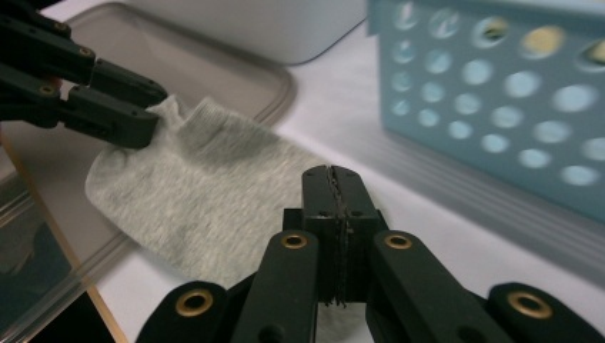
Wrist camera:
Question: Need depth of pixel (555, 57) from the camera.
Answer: 9.3 centimeters

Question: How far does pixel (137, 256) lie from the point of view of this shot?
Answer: 15.1 centimeters

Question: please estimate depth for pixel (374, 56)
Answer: 21.8 centimeters

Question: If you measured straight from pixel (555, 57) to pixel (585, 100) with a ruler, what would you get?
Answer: 1.7 centimeters

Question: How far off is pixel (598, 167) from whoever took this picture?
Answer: 10.7 centimeters

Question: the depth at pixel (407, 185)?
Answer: 15.0 centimeters

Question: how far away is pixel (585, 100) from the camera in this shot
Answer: 9.5 centimeters

